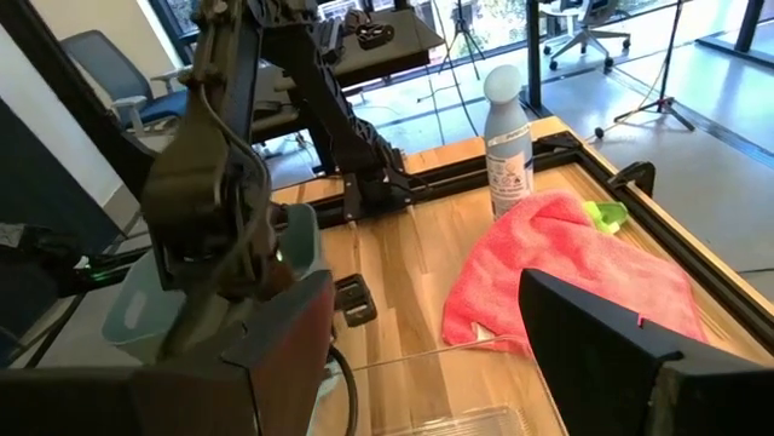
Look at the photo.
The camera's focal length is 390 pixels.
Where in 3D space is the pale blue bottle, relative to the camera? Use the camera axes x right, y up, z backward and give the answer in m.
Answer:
(0.143, 0.090, -0.487)
